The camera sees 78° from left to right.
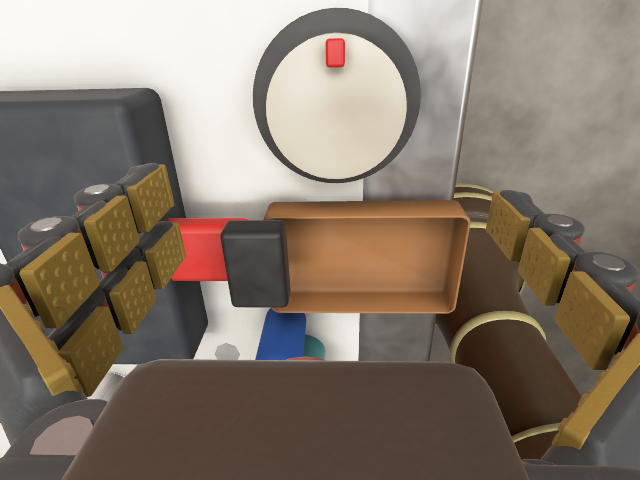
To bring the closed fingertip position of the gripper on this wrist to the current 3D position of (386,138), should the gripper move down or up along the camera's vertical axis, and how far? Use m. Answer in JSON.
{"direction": "up", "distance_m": 0.083}

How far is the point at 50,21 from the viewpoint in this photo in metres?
0.375

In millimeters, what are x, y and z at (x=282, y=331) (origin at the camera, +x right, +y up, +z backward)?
(-45, -111, -477)

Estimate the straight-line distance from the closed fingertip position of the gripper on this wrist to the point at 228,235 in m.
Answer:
0.219

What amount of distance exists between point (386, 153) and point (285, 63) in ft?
0.406

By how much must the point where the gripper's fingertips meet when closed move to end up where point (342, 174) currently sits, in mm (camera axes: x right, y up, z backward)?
(18, 53, -225)

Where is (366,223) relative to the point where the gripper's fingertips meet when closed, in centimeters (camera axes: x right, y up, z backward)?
(5.0, 0.7, -29.5)

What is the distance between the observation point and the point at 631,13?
3.784ft

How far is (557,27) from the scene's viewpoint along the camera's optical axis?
1178 mm

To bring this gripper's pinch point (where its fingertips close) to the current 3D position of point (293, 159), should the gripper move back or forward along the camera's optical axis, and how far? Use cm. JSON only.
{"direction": "forward", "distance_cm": 21.9}

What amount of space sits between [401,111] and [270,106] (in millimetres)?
120

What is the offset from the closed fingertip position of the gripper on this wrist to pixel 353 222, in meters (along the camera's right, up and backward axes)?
(0.035, 0.008, -0.295)

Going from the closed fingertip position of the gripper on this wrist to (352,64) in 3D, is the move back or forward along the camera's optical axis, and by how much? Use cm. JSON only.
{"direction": "forward", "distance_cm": 17.2}

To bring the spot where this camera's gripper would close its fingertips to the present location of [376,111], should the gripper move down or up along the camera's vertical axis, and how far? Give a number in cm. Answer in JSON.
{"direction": "up", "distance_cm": 10.4}

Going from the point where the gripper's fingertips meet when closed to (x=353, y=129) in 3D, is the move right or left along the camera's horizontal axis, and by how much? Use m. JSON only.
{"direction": "right", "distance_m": 0.027}

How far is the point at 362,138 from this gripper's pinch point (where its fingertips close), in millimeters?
221

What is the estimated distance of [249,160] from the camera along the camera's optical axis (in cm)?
43.5

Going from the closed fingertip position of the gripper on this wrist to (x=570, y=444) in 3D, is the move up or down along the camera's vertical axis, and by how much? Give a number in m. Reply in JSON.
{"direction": "down", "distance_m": 0.048}

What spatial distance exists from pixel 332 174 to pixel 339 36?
0.402ft

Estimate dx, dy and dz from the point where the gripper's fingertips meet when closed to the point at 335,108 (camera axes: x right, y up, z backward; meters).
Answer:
(0.010, 0.107, -0.189)
